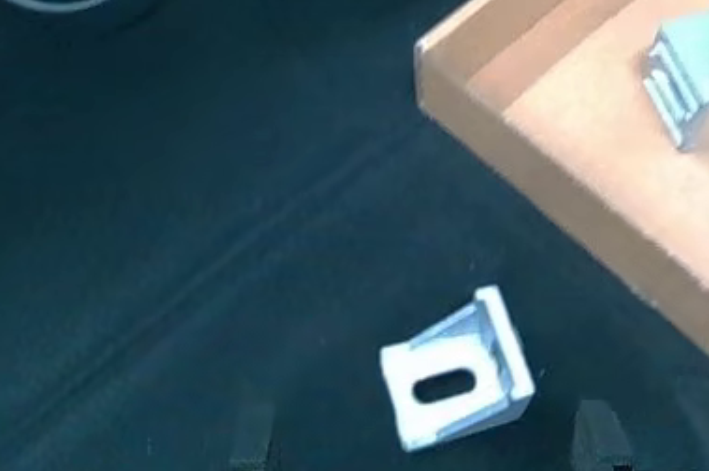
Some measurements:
Question: How wide must the gripper open to fit around the angle iron at (457, 369) (centimeters)?
Answer: 3.6 cm

Question: What's the range from the camera to the angle iron at (457, 369) (centimeters)?
Answer: 25.1 cm

